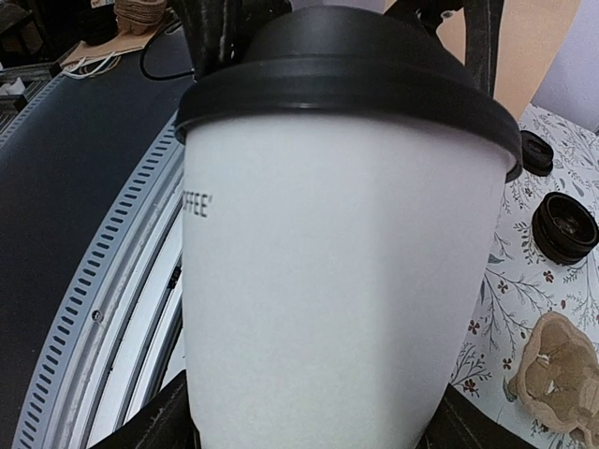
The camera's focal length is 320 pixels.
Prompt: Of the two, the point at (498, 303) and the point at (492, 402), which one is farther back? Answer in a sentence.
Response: Between the point at (492, 402) and the point at (498, 303), the one that lies farther from the camera is the point at (498, 303).

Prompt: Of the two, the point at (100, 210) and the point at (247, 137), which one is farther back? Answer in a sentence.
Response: Between the point at (247, 137) and the point at (100, 210), the one that lies farther from the camera is the point at (100, 210).

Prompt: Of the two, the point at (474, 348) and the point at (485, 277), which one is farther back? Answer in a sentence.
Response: Between the point at (485, 277) and the point at (474, 348), the one that lies farther from the camera is the point at (485, 277).

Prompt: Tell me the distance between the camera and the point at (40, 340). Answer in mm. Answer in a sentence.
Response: Measured from the camera, the point at (40, 340) is 233 millimeters away.

